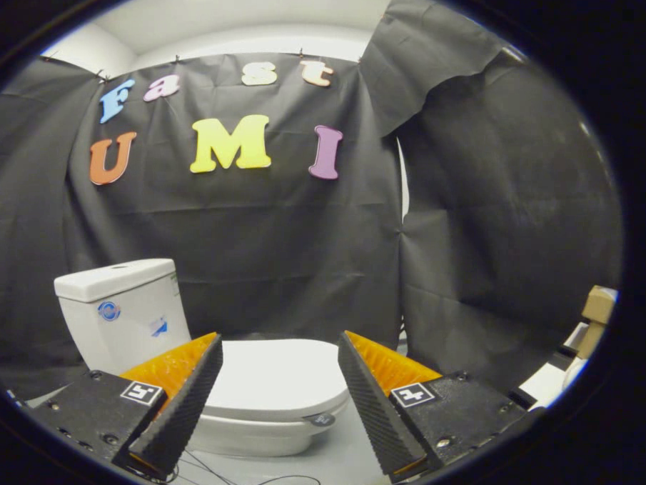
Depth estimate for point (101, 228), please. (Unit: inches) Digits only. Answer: 30.0
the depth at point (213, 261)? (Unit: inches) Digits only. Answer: 39.8
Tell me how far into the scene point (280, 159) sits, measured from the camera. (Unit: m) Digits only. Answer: 1.007
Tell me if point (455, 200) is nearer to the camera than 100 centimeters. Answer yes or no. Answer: Yes.
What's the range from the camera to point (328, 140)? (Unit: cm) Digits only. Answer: 103.7
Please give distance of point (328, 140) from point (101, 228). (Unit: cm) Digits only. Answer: 130.0
